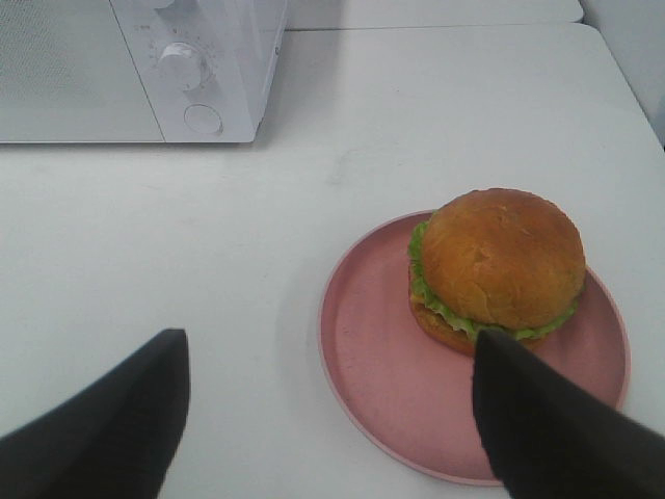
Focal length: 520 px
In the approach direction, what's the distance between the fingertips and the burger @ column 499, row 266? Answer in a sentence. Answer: Ignoring sideways offset, the burger @ column 499, row 266 is ahead of the fingertips along the gripper's axis by 0.187 m.
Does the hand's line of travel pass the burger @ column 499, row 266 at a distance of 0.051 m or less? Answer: No.
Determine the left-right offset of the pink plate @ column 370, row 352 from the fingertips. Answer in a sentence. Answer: The horizontal offset in the image from the tool tip to the pink plate @ column 370, row 352 is 0.032 m right.
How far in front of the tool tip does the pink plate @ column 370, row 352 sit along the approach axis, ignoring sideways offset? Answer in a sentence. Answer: In the gripper's forward direction, the gap from the tips to the pink plate @ column 370, row 352 measures 0.219 m.
